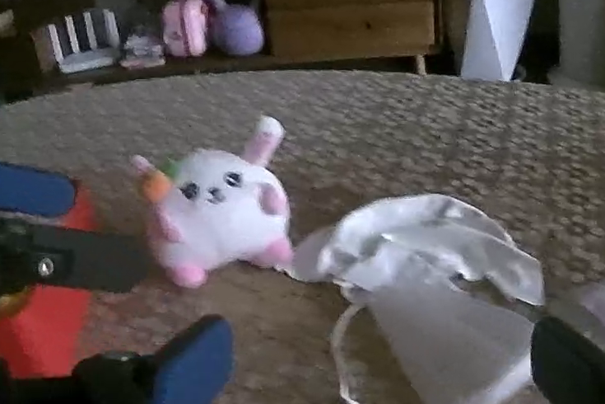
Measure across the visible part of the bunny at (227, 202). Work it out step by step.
True span ≈ 10.0 cm
Opposite edges: (149, 222), (282, 189)
Apparent span = sqrt((282 - 149)^2 + (222 - 189)^2) = 137 px
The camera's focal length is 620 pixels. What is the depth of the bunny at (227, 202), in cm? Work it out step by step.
Depth = focal length * true span / apparent span = 620 * 10.0 / 137 = 45.3 cm
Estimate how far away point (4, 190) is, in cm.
20.1
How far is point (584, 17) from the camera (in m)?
1.73
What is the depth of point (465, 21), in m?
1.79
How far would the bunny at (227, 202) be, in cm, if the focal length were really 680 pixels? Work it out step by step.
Depth = focal length * true span / apparent span = 680 * 10.0 / 137 = 49.6 cm
